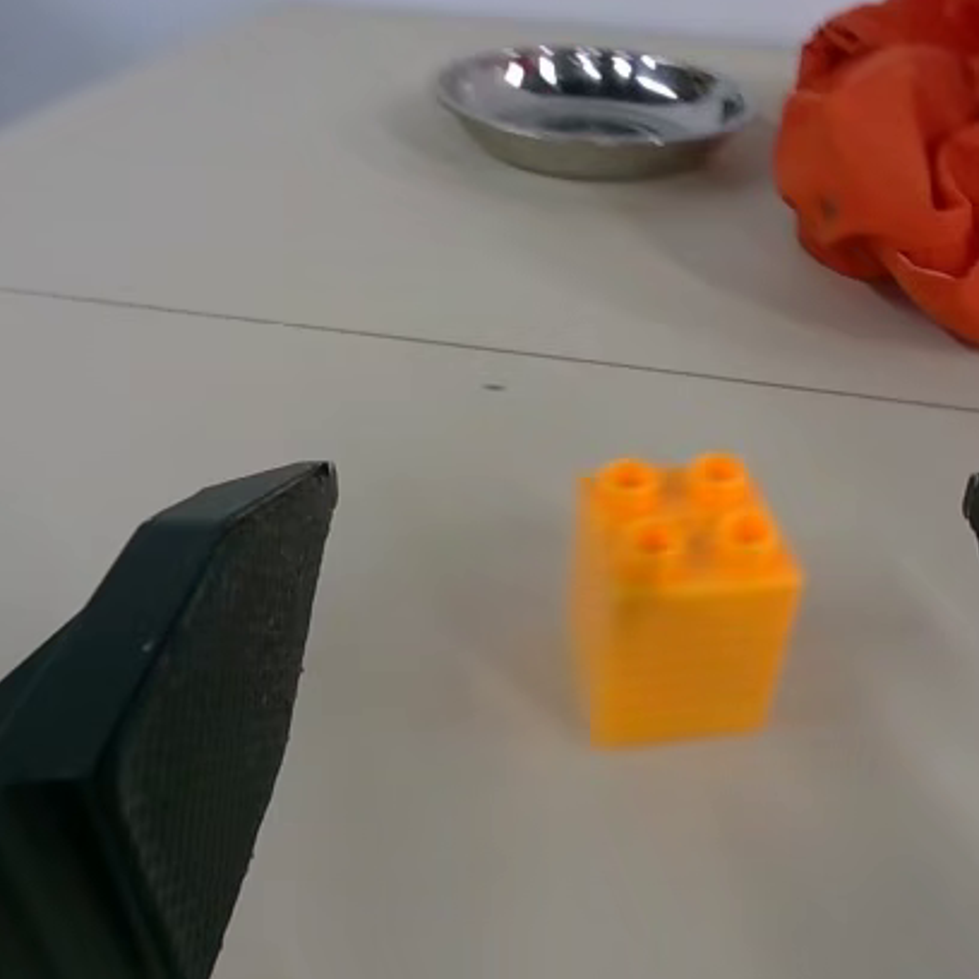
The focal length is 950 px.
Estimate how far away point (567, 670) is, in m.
0.184
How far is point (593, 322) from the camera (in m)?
0.307
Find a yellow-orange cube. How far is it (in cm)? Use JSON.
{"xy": [689, 581], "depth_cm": 15.7}
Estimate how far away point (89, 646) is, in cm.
6.4
